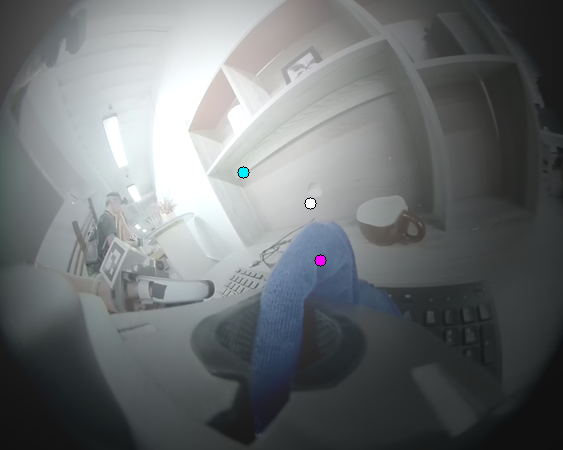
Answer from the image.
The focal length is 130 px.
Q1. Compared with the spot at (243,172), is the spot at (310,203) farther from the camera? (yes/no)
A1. no

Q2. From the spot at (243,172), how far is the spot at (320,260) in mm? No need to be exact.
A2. A string stretched from the spot at (243,172) to the spot at (320,260) would measure 527 mm.

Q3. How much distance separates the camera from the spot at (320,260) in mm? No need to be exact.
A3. In this image, the depth of the spot at (320,260) is roughly 97 mm.

